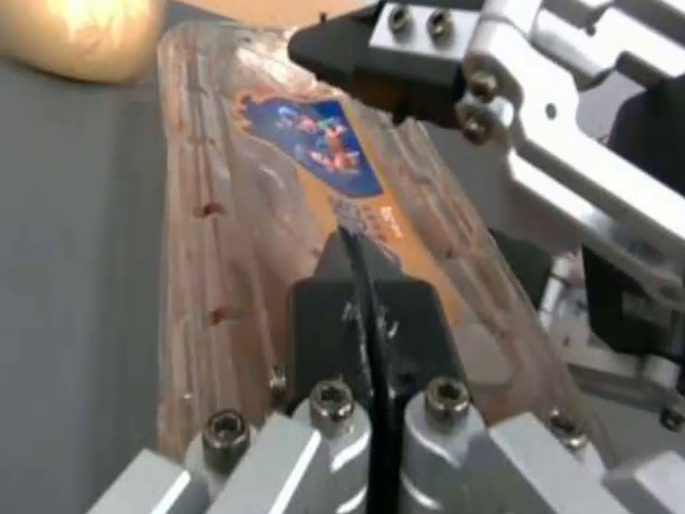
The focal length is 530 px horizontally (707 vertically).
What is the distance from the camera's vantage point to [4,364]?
12.5cm

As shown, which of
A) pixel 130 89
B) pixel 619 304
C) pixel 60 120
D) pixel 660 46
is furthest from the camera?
pixel 130 89

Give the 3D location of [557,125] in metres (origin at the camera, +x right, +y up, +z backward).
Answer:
(0.042, 0.019, -0.106)

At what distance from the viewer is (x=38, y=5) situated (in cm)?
22.4

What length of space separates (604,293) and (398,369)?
0.210 feet

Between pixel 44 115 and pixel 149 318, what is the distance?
0.343 ft

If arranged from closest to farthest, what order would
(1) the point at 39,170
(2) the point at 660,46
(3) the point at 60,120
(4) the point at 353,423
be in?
(4) the point at 353,423 → (2) the point at 660,46 → (1) the point at 39,170 → (3) the point at 60,120

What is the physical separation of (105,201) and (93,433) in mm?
84

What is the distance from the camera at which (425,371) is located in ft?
0.341

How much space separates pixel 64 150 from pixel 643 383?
20.3cm

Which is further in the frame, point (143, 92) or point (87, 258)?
point (143, 92)

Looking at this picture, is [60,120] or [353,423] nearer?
[353,423]

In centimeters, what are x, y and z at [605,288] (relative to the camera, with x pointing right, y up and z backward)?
(6.5, -0.6, -13.5)

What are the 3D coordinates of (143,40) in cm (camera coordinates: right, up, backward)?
(-10.1, 8.2, -26.2)

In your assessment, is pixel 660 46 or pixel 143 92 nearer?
pixel 660 46

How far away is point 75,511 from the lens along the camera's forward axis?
0.108 m

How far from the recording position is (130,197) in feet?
0.635

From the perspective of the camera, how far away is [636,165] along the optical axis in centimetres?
11.4

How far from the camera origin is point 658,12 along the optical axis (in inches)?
4.39

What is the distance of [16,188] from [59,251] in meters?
0.031

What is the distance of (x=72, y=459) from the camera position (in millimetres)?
115

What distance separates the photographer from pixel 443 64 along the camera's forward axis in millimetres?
122

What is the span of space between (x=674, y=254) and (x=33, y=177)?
0.190 metres
